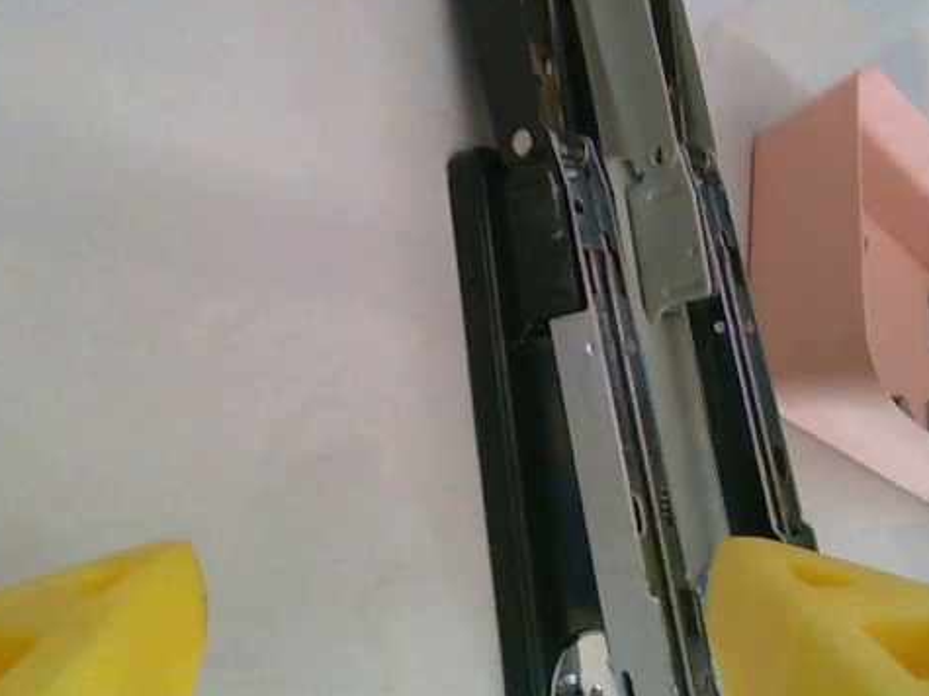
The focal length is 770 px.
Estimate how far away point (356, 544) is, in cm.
15.7
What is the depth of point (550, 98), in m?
0.184
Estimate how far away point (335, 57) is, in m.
0.182
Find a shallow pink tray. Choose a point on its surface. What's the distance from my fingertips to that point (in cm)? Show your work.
Where the fingertips would meet: pixel (456, 578), depth ≈ 9.4 cm
Shallow pink tray: pixel (834, 216), depth ≈ 24.7 cm
Forward = object depth - fingertip depth = 24.7 - 9.4 = 15.3 cm
Right of the fingertips ≈ 12.5 cm
Down from the fingertips ≈ -5.9 cm
Total distance = √(forward² + right² + down²) = √(15.3² + 12.5² + (-5.9)²) = 20.6 cm
